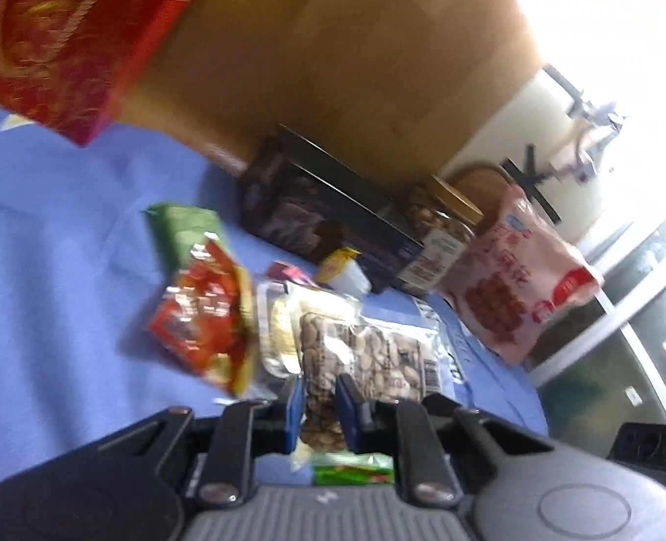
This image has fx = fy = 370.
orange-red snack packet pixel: (204, 325)
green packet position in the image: (185, 227)
